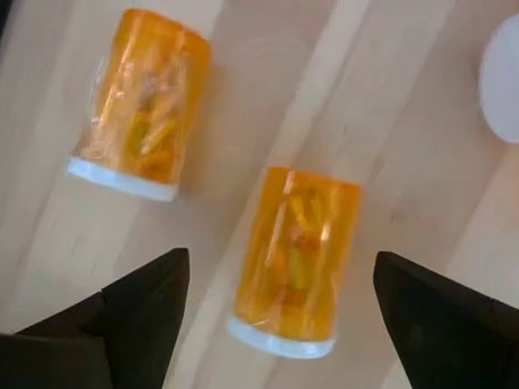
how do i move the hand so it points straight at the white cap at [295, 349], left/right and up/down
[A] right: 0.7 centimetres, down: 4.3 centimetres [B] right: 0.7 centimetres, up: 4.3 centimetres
A
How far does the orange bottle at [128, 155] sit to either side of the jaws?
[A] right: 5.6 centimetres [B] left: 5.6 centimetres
B
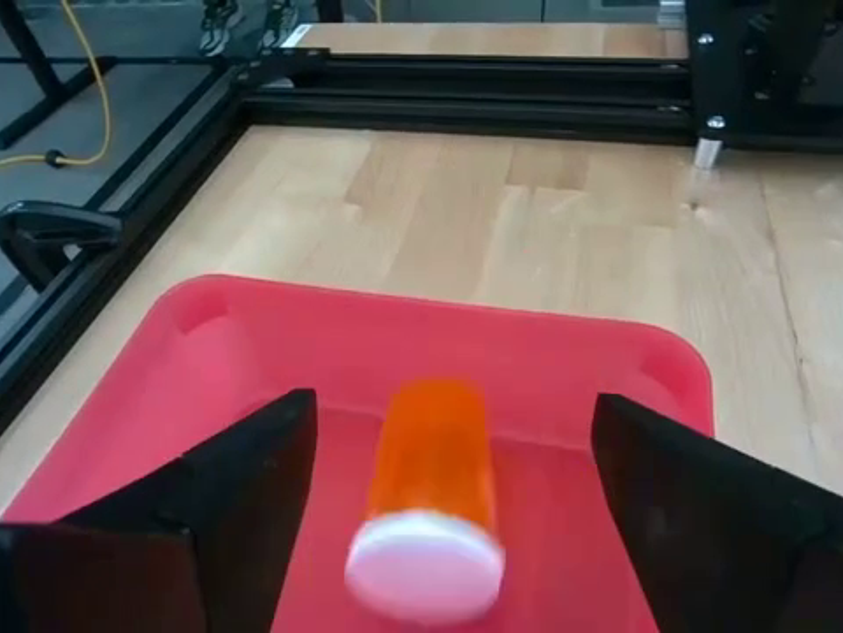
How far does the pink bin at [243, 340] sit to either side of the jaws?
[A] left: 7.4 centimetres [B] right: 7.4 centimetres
A
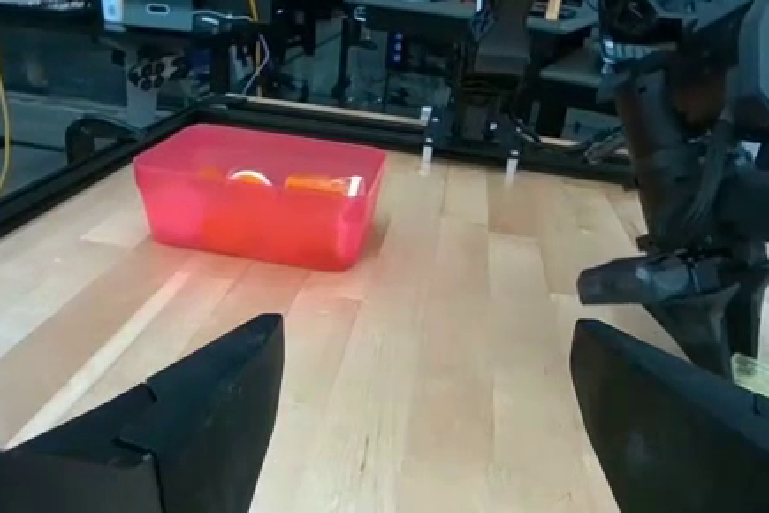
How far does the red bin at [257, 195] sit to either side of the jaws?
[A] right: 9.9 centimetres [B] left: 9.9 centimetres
B
